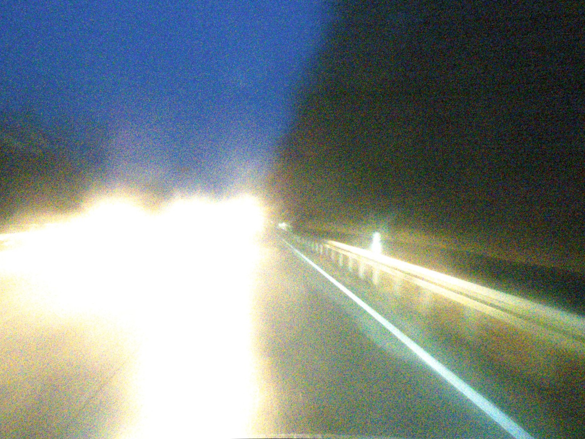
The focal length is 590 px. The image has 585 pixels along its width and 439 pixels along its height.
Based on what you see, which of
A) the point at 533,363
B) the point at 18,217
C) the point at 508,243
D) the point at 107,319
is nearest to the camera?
the point at 533,363

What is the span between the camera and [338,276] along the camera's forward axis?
15.6m

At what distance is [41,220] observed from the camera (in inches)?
525

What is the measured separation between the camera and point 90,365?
6.01 meters

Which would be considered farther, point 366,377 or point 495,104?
point 495,104

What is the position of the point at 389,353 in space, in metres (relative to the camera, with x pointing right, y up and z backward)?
(1.13, -1.48, -6.88)

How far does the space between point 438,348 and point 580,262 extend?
9.04ft

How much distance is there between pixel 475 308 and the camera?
29.0ft

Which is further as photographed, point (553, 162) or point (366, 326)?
point (553, 162)

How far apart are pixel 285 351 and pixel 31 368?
2.71m

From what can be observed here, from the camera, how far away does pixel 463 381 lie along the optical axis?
586 cm

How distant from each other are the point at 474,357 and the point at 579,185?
621 centimetres

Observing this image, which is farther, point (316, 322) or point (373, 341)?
point (316, 322)

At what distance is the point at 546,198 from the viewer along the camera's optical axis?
12170mm

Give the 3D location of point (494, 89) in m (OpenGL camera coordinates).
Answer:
(5.92, 3.64, -17.49)

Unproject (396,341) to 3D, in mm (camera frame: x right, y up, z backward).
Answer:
(1344, -1502, -7649)

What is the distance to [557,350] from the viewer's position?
5.74m

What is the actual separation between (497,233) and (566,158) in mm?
2167

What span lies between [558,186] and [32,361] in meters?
10.6

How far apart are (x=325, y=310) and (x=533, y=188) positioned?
678 cm

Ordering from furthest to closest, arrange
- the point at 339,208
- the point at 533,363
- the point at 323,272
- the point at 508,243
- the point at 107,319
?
the point at 339,208
the point at 323,272
the point at 508,243
the point at 107,319
the point at 533,363

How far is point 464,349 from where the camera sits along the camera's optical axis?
7.10 metres

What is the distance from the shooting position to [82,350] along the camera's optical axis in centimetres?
688
